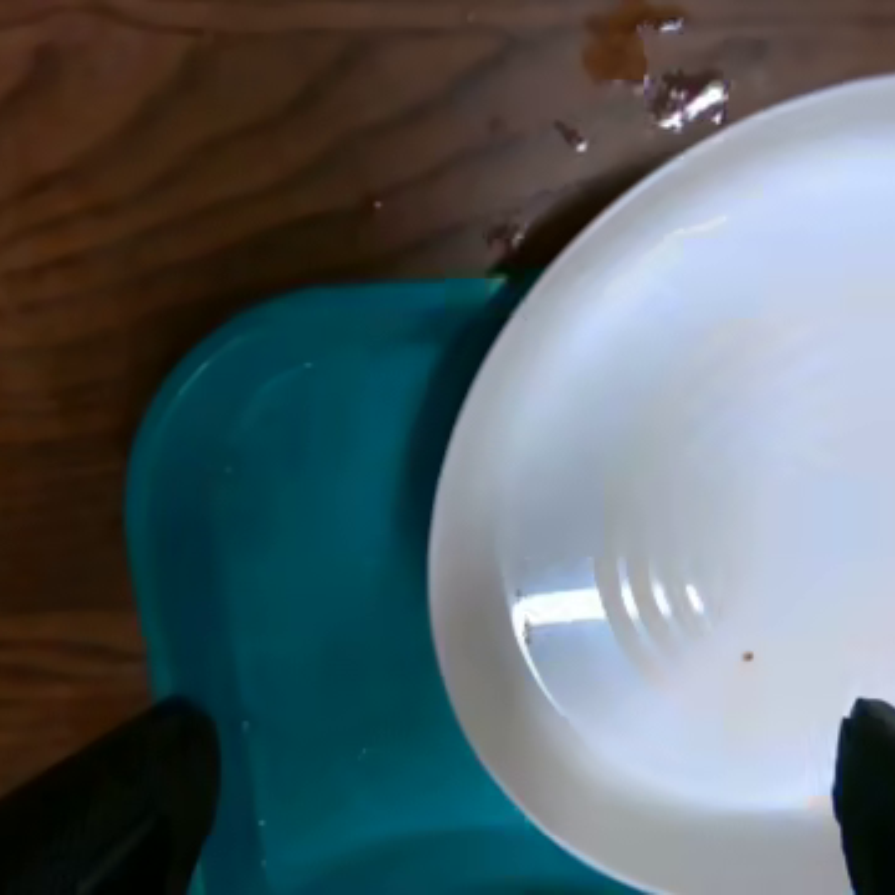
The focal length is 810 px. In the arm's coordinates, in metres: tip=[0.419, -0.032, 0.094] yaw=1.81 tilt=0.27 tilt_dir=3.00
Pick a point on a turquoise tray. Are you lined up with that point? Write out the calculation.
Turquoise tray: at (279, 498)
Going straight down, the gripper lands at: (485, 527)
Offset right in the image ≈ -0.046 m
Offset up in the image ≈ 0.004 m
Image right, in the arm's axes = (cos(yaw), sin(yaw)) = (cos(1.81), sin(1.81)) = (-0.237, 0.972)
Image up, in the arm's axes = (-sin(yaw), cos(yaw)) = (-0.972, -0.237)
Move = offset right × image right + offset up × image up = -0.046 × (-0.237, 0.972) + 0.004 × (-0.972, -0.237) = (0.007, -0.046) m
Target = tip + move = (0.419, -0.032) + (0.007, -0.046) = (0.426, -0.078) m
Distance to move = √(0.007² + (-0.046)²) = 0.047 m
Lined up (within 0.02 m)? 0.047 ≥ 0.02, so no
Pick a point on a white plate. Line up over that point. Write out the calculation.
White plate: at (851, 396)
Going straight down, the gripper lands at: (485, 527)
Offset right in the image ≈ 0.085 m
Offset up in the image ≈ 0.027 m
Image right, in the arm's axes = (cos(yaw), sin(yaw)) = (cos(1.81), sin(1.81)) = (-0.237, 0.972)
Image up, in the arm's axes = (-sin(yaw), cos(yaw)) = (-0.972, -0.237)
Move = offset right × image right + offset up × image up = 0.085 × (-0.237, 0.972) + 0.027 × (-0.972, -0.237) = (-0.046, 0.076) m
Target = tip + move = (0.419, -0.032) + (-0.046, 0.076) = (0.373, 0.044) m
Distance to move = √((-0.046)² + 0.076²) = 0.089 m
Lined up before moving (within 0.02 m)? 0.089 ≥ 0.02, so no
